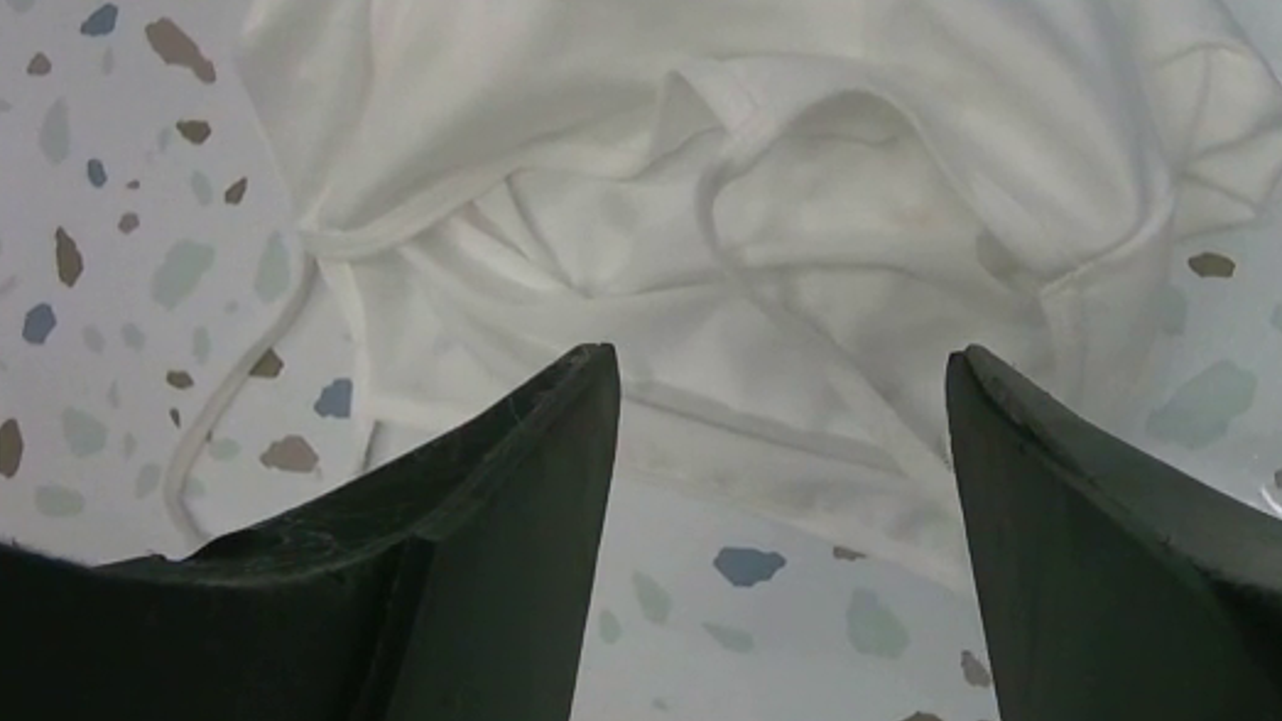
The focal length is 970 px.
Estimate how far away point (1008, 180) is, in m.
0.199
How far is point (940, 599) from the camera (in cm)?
25.1
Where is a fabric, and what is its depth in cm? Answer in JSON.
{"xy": [785, 114], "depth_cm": 20.6}
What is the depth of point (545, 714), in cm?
10.7
